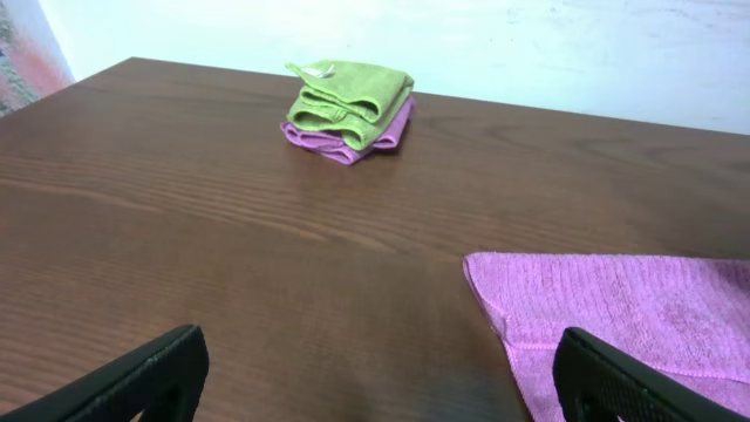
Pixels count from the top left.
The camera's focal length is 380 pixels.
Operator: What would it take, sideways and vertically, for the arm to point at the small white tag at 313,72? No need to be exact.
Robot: 8 centimeters left; 2 centimeters up
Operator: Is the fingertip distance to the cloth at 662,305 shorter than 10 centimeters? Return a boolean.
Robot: false
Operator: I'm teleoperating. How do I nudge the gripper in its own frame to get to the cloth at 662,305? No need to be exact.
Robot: 23 centimeters right; 13 centimeters down; 17 centimeters forward
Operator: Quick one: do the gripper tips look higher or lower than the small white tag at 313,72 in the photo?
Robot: lower
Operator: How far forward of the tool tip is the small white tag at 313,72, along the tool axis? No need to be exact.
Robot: 40 centimeters
